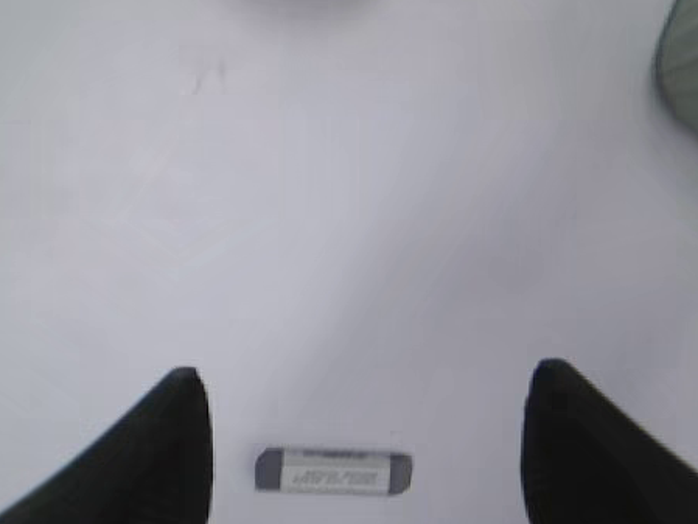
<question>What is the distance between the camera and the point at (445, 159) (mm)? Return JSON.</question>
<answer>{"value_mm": 311}</answer>
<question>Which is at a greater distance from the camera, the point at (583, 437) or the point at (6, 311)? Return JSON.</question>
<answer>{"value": "point at (6, 311)"}</answer>
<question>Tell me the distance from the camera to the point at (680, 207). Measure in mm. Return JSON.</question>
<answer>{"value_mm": 320}</answer>
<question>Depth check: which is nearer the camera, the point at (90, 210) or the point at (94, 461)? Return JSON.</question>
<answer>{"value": "point at (94, 461)"}</answer>
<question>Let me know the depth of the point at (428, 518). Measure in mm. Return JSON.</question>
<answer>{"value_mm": 326}</answer>
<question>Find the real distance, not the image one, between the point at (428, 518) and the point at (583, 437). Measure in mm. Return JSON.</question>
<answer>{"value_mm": 249}</answer>
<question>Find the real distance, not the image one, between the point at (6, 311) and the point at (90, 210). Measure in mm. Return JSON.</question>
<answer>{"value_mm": 51}</answer>
